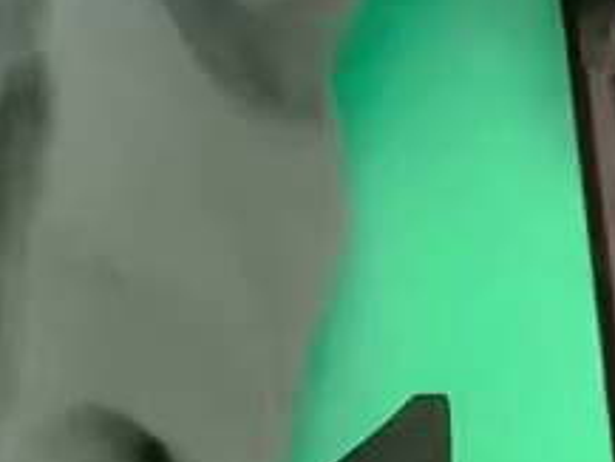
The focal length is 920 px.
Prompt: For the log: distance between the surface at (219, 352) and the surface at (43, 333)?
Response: 40 millimeters

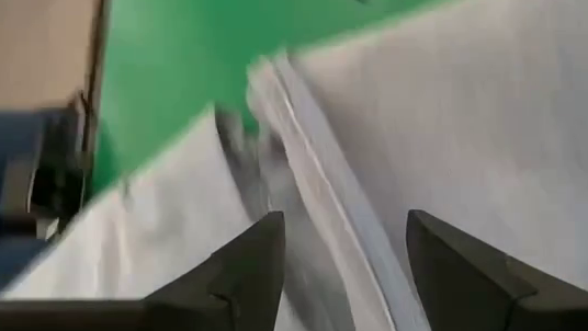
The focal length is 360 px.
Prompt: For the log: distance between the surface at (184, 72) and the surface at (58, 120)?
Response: 109 millimeters

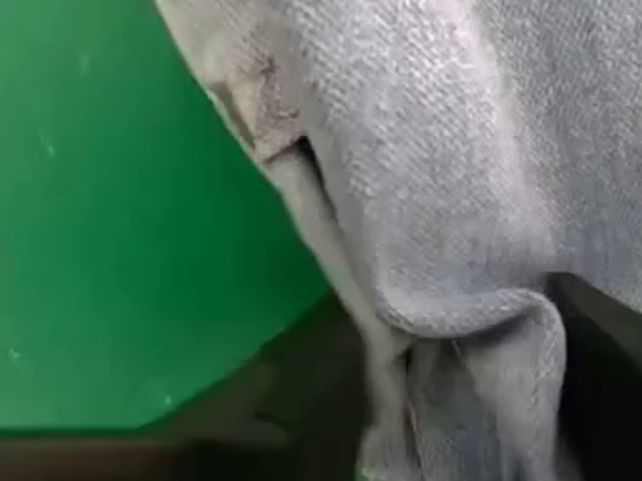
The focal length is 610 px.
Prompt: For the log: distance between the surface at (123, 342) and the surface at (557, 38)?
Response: 91 millimeters

